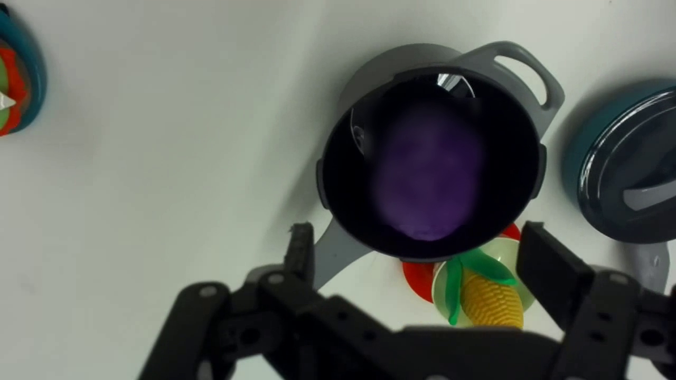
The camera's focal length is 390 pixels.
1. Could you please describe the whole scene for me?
A white surface is seen from above, with a dark grey pot in the middle that has something purple inside. Below it is a toy corn cob with green leaves in a pale bowl, and a teal pan with a dark lid sits to the right. Part of another teal container with red and green contents shows at the left edge, and the black gripper is at the bottom.
2. Which sits further from the lens, the black pot located at <510, 173> or the spot at pixel <500, 288>? Tell me briefly.
That would be the spot at pixel <500, 288>.
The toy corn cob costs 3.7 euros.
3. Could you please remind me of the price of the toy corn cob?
The toy corn cob costs 3.7 euros.
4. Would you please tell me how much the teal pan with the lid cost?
I'm afraid the photo doesn't show what it cost, so I can't tell.
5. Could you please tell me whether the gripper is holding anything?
The gripper's black fingers look open, and nothing is clearly held between them.
6. Are the camera and the spot located at <428, 173> more than 0.1 m apart? (yes/no)
Yes
